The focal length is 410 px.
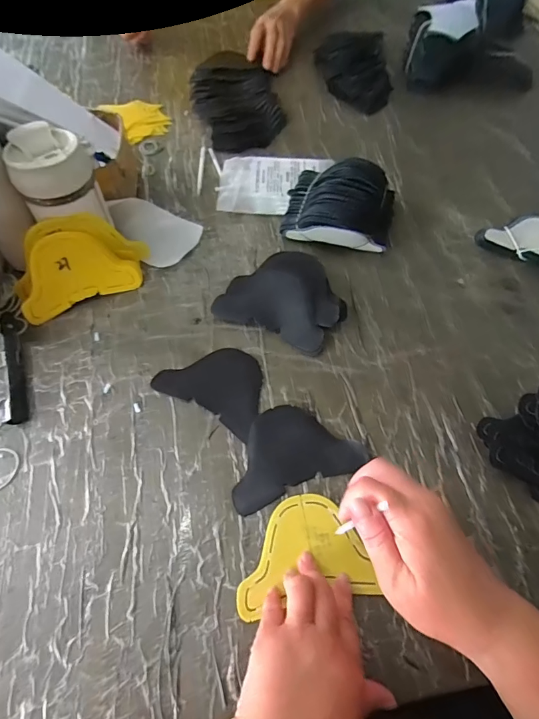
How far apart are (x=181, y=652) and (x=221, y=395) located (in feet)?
0.767

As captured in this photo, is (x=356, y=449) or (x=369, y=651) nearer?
(x=369, y=651)

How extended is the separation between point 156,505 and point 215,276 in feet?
0.956

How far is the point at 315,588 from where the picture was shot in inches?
12.54

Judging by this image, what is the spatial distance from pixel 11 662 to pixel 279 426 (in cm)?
29.9

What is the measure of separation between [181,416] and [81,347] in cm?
15.2

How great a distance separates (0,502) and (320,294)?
0.401 meters

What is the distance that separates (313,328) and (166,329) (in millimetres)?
177

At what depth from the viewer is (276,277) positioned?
0.509m

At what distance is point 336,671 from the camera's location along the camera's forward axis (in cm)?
27.4

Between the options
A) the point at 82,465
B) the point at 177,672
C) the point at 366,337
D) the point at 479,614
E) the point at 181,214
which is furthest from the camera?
the point at 181,214

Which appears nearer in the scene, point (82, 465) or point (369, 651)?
point (369, 651)

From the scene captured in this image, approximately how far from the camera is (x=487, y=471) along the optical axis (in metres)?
0.407

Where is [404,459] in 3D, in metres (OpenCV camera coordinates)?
(0.138, 0.102, 0.416)

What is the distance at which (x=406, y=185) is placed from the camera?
616 mm

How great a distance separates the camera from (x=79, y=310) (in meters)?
0.505

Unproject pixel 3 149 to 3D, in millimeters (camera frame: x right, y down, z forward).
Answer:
(-275, -217, 421)

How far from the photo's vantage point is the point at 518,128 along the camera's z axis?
67.7cm

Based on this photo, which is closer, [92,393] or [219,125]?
[92,393]

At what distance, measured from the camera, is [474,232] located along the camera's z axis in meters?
0.562

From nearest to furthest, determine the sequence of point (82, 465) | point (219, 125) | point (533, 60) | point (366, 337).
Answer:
point (82, 465)
point (366, 337)
point (219, 125)
point (533, 60)

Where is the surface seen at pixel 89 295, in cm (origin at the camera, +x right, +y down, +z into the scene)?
(-22.2, -7.9, 50.2)

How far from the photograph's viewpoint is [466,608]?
249 millimetres
